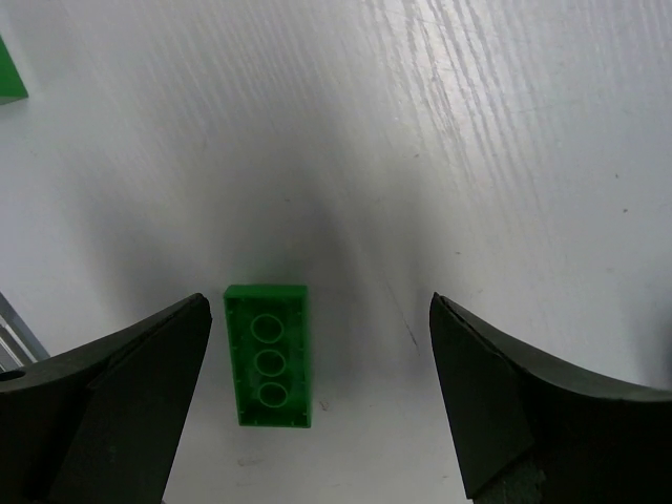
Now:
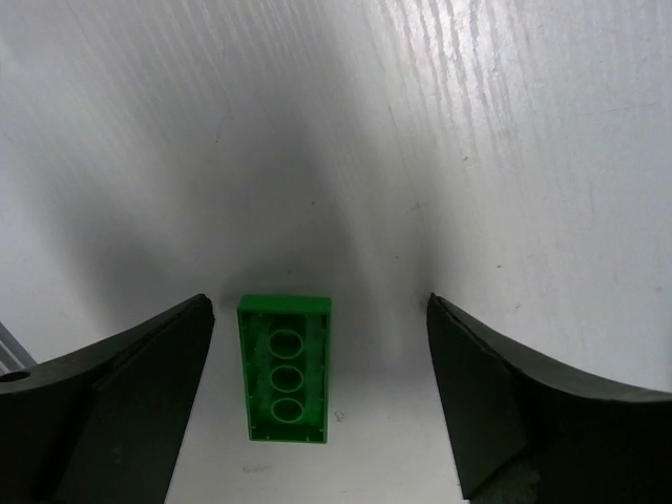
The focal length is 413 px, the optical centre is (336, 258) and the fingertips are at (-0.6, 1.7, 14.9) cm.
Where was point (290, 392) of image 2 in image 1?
[274, 376]
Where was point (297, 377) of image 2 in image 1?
[280, 361]
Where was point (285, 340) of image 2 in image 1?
[266, 325]
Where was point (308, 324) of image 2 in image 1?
[290, 311]
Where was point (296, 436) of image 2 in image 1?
[282, 420]
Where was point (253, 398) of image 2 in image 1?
[241, 382]
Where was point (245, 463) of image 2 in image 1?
[239, 456]
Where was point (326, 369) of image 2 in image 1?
[305, 352]
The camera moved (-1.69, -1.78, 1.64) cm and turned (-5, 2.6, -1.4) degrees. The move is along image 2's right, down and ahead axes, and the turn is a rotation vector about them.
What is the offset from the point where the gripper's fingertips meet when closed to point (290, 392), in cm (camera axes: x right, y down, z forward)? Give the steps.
Same point in image 1: (274, 376)
Lens distortion: small
Corrected for the turn = (274, 376) rotated by (5, -2.6, 1.4) degrees = (254, 337)
Shift in y = 337 - 392 = -55 px
Pixels from centre = 337 - 258 = 79 px
Depth = (focal length · move down - pixels from centre · move ahead) / shift = (413 · (-1.78) - 79 · 1.64) / (-55) = (-735.14 - 129.56) / (-55) = -864.7 / (-55) = 15.7 cm
Right of the camera = (x - centre x) · depth / focal length = (290 - 336) · 15.7 / 413 = -1.7 cm
Down from the camera = (y - centre y) · depth / focal length = (392 - 258) · 15.7 / 413 = 5.1 cm
Offset = (right, down, depth) - fingertips = (-1.7, 5.1, 15.7) - (-0.6, 1.7, 14.9) = (-1.1, 3.4, 0.8) cm
Between the fingers? no
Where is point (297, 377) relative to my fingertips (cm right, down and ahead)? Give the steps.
Same point in image 1: (280, 361)
Lens distortion: small
Corrected for the turn = (280, 361) rotated by (5, -2.6, 1.4) degrees = (260, 322)
Shift in y = 322 - 377 = -55 px
Pixels from centre = 322 - 258 = 64 px
Depth = (focal length · move down - pixels from centre · move ahead) / shift = (413 · (-1.78) - 64 · 1.64) / (-55) = (-735.14 - 104.96) / (-55) = -840.1 / (-55) = 15.3 cm
Right of the camera = (x - centre x) · depth / focal length = (297 - 336) · 15.3 / 413 = -1.4 cm
Down from the camera = (y - centre y) · depth / focal length = (377 - 258) · 15.3 / 413 = 4.4 cm
Offset = (right, down, depth) - fingertips = (-1.4, 4.4, 15.3) - (-0.6, 1.7, 14.9) = (-0.8, 2.7, 0.4) cm
Between the fingers? no
